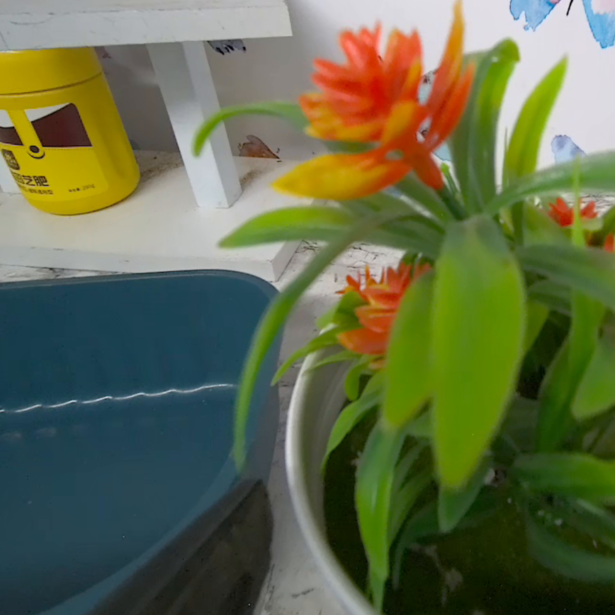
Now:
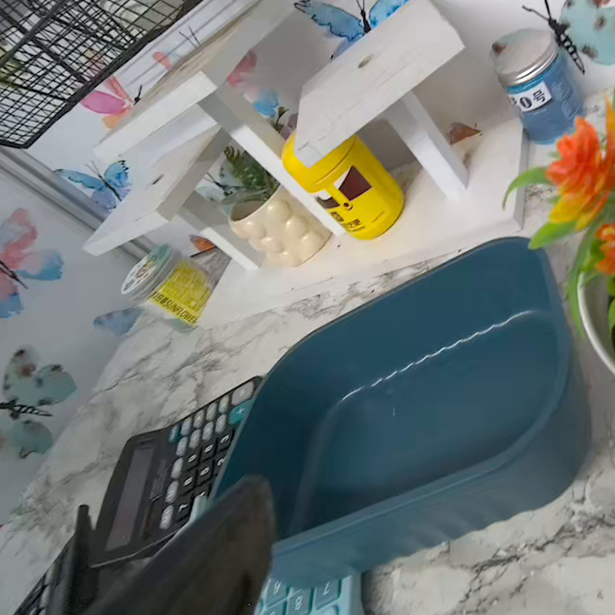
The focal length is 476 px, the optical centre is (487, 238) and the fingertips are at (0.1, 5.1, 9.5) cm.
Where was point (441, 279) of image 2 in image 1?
[113, 292]
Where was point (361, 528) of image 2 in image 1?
out of view
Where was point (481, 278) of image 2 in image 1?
[180, 313]
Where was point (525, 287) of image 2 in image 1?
[240, 348]
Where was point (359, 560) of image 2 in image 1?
out of view
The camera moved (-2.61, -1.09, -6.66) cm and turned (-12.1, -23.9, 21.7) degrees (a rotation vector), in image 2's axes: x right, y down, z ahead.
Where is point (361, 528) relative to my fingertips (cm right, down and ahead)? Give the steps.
In image 1: out of view, so can't triangulate
Estimated depth ≈ 23.5 cm
Right of the camera ≈ -6.2 cm
Down from the camera ≈ 13.4 cm
Offset = (right, down, depth) - fingertips = (-6.2, 13.4, 23.5) - (0.1, 5.1, 9.5) = (-6.3, 8.3, 14.0) cm
Between the fingers? no
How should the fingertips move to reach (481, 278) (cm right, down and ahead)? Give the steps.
In image 1: (180, 313)
Lens distortion: small
Without the rotation = (180, 313) rotated by (12.1, 23.9, -21.7) degrees = (435, 266)
Parallax in x = 435 - 481 = -46 px
Pixels from centre = 435 - 487 = -52 px
Depth = (focal length · move right - pixels from centre · move ahead) / parallax = (476 · (-2.61) - (-52) · (-6.66)) / (-46) = (-1242.36 - 346.32) / (-46) = -1588.68 / (-46) = 34.5 cm
Right of the camera ≈ -0.4 cm
Down from the camera ≈ 2.7 cm
Offset = (right, down, depth) - fingertips = (-0.4, 2.7, 34.5) - (0.1, 5.1, 9.5) = (-0.5, -2.4, 25.0) cm
Between the fingers? no
